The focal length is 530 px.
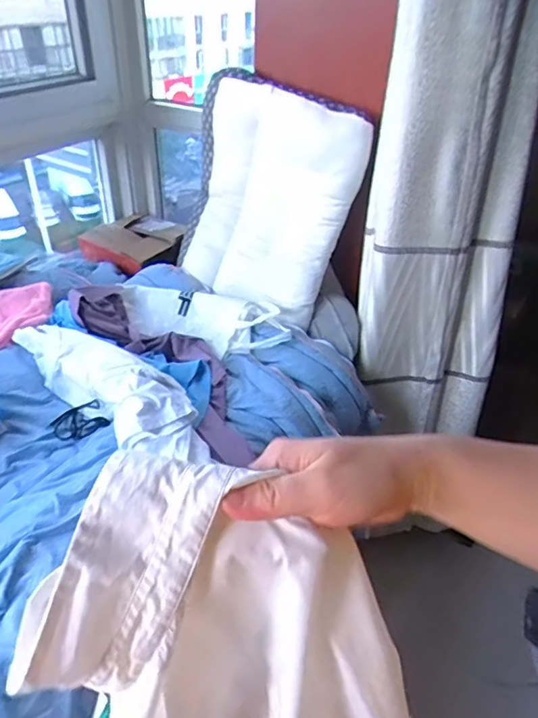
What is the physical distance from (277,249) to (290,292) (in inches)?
4.43

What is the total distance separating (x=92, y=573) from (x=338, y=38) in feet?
3.824

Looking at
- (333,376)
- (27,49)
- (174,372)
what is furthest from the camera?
(27,49)

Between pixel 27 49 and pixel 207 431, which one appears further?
pixel 27 49

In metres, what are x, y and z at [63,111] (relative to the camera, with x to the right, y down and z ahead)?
(-0.577, -0.695, 1.494)

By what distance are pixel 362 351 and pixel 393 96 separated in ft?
1.897

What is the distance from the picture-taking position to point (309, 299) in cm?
126.8

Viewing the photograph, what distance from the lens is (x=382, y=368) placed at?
1369 mm

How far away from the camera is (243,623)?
33.3 cm

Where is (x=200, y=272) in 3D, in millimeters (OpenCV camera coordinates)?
(-179, -227, 1392)

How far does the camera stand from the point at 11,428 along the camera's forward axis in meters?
1.010

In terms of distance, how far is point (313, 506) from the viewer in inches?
11.31

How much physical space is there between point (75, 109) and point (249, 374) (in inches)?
37.41

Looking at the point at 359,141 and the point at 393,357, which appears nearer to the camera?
the point at 359,141

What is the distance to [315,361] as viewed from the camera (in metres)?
1.234

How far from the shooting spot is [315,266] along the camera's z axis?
1274 millimetres

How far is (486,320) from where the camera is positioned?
4.211 ft

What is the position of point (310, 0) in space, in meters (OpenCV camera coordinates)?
(0.086, -0.743, 1.104)

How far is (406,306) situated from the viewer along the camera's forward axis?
1260mm

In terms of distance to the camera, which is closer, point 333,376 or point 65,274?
point 333,376

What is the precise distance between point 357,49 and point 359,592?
1.093m

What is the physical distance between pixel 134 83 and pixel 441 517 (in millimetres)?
1559

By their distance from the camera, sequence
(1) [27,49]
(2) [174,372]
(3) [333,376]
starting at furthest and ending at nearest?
(1) [27,49], (3) [333,376], (2) [174,372]
